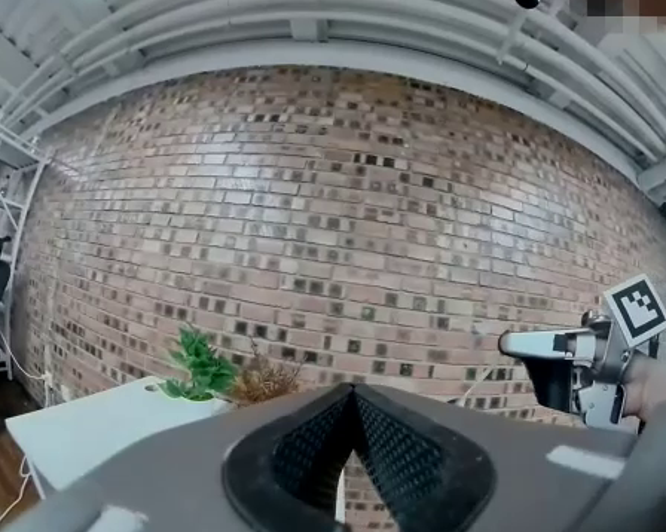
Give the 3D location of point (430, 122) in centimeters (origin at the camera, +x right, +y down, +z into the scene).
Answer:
(43.8, -67.1, 89.1)

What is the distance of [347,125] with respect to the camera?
0.895 metres

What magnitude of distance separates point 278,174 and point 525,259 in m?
1.081

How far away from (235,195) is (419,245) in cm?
74.1

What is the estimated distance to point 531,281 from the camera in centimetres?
74.2

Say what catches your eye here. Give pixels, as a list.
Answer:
- table (92, 419)

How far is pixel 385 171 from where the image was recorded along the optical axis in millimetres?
846

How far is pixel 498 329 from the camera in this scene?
71.5 cm

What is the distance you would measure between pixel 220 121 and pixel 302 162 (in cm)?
51.1

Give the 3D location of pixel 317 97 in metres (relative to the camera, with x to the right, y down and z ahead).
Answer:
(-0.083, -0.801, 0.935)

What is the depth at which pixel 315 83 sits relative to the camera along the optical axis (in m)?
0.954

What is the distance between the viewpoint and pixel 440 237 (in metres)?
0.789

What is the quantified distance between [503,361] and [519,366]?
0.304 feet

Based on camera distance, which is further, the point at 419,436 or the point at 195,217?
the point at 195,217

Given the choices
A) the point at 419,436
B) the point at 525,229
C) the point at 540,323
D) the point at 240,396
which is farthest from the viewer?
the point at 525,229

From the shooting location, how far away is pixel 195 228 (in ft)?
2.741

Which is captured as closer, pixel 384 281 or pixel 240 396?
pixel 240 396

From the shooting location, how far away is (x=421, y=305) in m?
0.747
